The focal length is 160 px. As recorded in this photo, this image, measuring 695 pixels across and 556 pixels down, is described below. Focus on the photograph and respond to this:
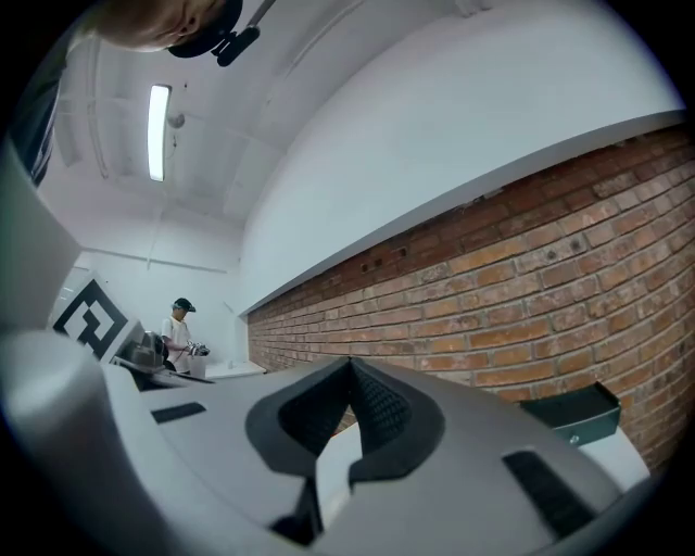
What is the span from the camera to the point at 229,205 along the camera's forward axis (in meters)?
2.305

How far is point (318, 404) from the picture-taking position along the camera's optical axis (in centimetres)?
7.4

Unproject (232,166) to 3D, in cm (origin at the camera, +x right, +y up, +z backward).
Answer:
(-158.4, 151.3, -171.0)

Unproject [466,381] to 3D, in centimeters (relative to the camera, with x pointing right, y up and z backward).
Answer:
(35.4, -31.5, -38.4)

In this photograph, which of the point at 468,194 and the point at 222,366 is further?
the point at 222,366

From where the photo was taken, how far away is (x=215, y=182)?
1858mm

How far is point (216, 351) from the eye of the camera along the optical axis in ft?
6.121

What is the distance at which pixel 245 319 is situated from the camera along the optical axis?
2205 mm

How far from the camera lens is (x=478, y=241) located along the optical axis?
16.79 inches

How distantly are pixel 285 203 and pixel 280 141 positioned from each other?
1.098 m

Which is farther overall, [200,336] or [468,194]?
[200,336]

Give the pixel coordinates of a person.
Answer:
(179, 325)

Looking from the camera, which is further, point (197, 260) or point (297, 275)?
point (197, 260)

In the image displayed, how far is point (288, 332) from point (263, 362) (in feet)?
2.525

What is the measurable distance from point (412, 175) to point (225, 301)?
9.255ft

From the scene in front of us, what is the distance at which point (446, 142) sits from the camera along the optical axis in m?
0.378

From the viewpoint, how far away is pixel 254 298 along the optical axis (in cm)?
147.6

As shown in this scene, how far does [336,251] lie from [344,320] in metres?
0.341
